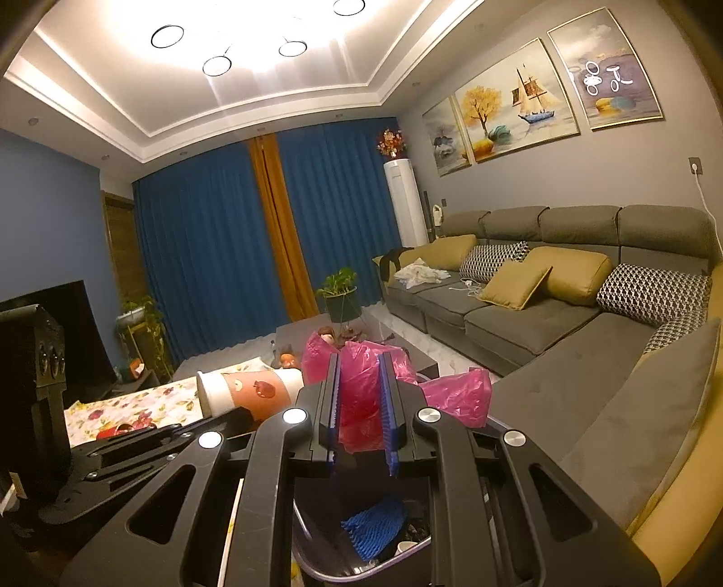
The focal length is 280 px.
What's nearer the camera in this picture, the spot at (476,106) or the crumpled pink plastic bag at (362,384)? the crumpled pink plastic bag at (362,384)
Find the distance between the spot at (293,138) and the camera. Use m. 3.013m
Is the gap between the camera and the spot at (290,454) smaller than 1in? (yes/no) no
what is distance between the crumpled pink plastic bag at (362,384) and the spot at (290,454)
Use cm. 5.1cm
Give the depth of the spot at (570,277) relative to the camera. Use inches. 47.2in
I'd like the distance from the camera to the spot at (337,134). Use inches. 123.6in
